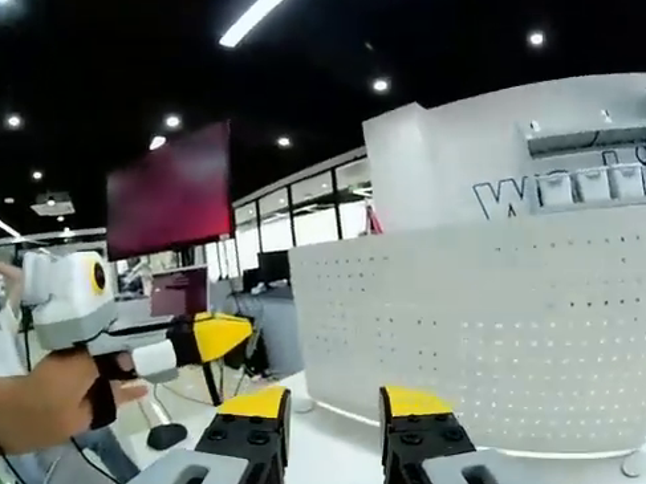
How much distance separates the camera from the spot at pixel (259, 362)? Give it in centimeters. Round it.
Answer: ~251 centimeters
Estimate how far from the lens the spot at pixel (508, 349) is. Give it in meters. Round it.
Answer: ~0.30 meters
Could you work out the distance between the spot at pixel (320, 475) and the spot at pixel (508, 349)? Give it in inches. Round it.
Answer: ~14 inches
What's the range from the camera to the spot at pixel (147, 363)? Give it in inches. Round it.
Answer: ~6 inches
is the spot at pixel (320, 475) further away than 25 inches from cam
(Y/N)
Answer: N
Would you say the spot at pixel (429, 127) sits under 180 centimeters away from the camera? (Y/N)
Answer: N
